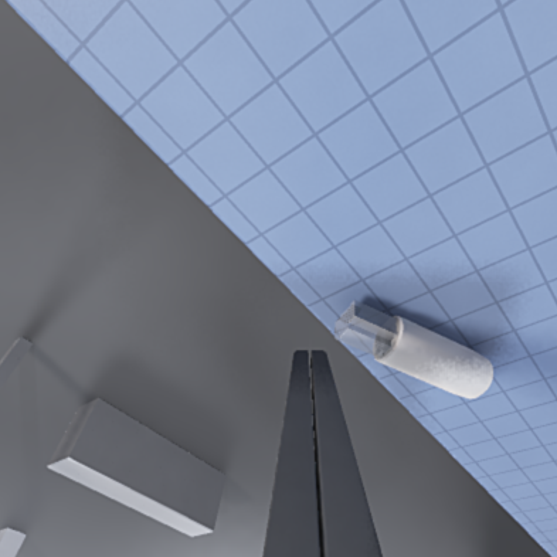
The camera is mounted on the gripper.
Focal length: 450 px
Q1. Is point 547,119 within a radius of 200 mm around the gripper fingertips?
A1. yes

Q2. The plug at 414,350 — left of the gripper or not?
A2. no

